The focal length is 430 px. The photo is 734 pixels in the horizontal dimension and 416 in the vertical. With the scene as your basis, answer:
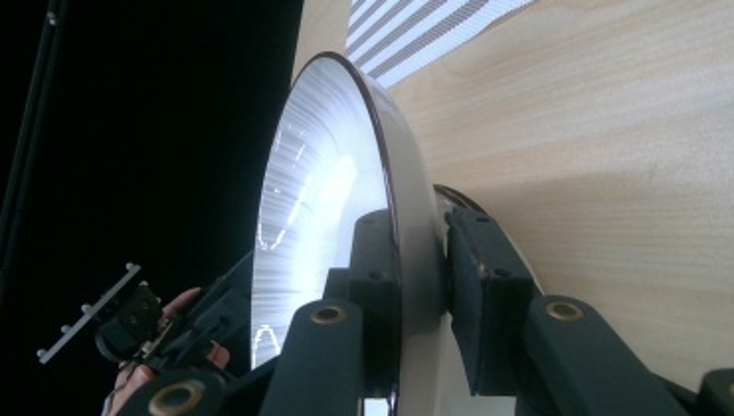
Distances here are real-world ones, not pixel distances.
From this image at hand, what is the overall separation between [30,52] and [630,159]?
1314 millimetres

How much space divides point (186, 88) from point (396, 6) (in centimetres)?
104.2

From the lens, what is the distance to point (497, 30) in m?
0.224

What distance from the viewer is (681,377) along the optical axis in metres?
0.122

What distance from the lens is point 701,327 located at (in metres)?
0.120

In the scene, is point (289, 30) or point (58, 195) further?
point (289, 30)

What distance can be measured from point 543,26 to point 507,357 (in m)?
0.172

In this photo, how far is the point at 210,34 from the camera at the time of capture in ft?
4.088

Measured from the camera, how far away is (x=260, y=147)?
4.293ft

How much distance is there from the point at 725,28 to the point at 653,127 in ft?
0.109

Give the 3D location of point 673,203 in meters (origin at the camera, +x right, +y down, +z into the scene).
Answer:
(0.097, -0.002, 0.132)

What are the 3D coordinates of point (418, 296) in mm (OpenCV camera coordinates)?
(10, 18, 86)

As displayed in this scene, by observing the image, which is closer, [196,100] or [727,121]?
[727,121]

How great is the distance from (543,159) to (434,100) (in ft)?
0.338

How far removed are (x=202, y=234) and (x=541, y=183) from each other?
3.839 ft

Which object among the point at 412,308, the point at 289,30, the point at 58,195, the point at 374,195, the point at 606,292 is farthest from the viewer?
the point at 289,30

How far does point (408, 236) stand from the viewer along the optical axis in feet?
0.293

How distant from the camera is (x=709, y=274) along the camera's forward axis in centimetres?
12.0

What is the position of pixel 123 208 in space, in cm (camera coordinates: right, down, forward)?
(-62.7, 0.3, 112.5)

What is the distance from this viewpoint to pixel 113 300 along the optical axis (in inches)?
13.31

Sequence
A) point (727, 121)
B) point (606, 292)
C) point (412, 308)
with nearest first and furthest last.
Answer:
point (412, 308)
point (727, 121)
point (606, 292)

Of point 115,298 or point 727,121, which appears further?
point 115,298

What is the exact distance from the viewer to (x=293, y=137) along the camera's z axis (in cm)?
21.6
